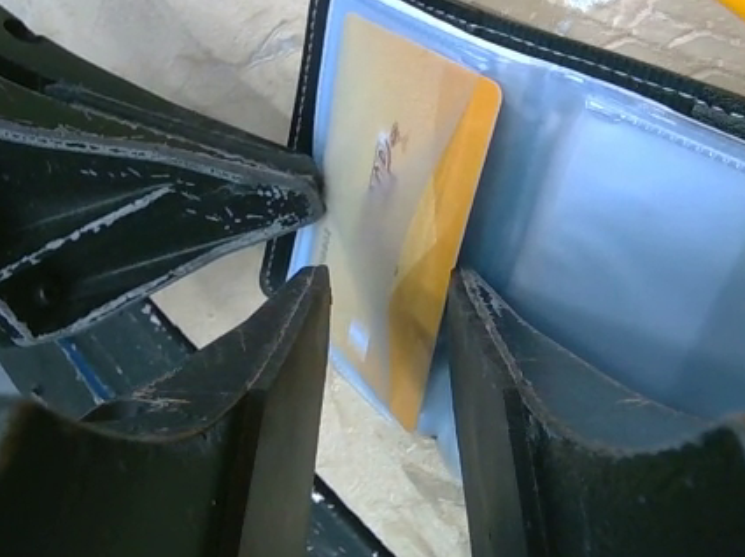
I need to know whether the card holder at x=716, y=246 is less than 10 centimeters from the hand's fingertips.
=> Yes.
